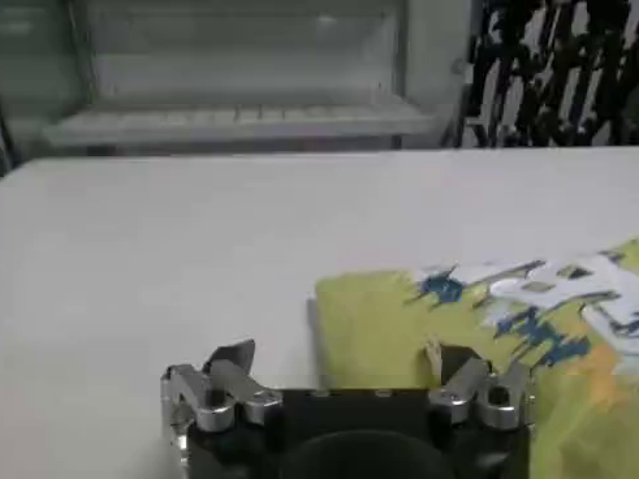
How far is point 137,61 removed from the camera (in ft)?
4.043

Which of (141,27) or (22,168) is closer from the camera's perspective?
(22,168)

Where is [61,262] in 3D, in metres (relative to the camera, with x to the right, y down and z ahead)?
(-0.206, 0.018, 0.341)

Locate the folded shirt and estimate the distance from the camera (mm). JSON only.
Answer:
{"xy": [421, 339], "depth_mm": 249}

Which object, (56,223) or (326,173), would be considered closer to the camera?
(56,223)

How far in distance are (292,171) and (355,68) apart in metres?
0.920

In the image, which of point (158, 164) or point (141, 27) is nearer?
point (158, 164)

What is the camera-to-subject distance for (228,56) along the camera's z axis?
125.9 cm

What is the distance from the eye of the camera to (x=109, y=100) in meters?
1.202

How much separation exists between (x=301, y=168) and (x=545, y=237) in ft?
0.925

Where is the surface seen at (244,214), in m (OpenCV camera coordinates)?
(-0.074, -0.025, 0.421)

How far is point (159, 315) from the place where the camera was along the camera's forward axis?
0.284 m

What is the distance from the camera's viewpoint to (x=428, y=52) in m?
1.084

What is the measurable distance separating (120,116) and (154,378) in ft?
3.264

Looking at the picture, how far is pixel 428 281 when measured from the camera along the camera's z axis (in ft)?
0.958

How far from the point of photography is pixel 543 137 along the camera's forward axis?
1.216 m

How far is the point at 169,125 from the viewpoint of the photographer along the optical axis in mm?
986

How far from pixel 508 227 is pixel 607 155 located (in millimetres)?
307
